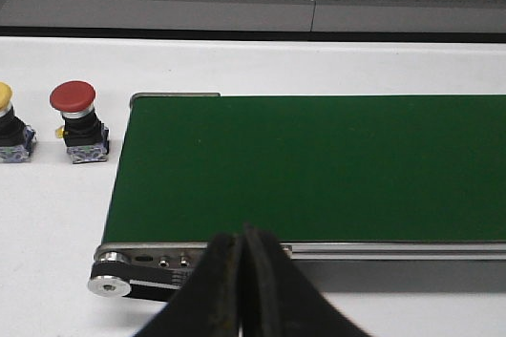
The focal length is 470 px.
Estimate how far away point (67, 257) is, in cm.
38.7
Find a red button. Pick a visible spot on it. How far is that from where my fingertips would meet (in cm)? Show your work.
Where the fingertips would meet: at (237, 291), depth: about 11.6 cm
Red button: at (73, 95), depth: about 40.8 cm
Ahead = object depth - fingertip depth = 40.8 - 11.6 = 29.2 cm
Right of the fingertips: about -14.3 cm
Down from the fingertips: about -8.6 cm
Total distance = sqrt(ahead^2 + right^2 + down^2) = sqrt(29.2^2 + (-14.3)^2 + (-8.6)^2) = 33.6 cm
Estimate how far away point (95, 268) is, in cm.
30.2
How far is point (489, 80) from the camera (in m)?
0.543
